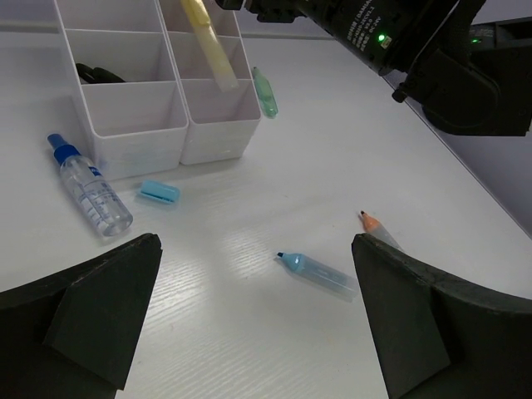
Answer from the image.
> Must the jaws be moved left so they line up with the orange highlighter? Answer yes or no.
no
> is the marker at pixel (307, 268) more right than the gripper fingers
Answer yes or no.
yes
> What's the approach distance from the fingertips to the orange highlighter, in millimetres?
173
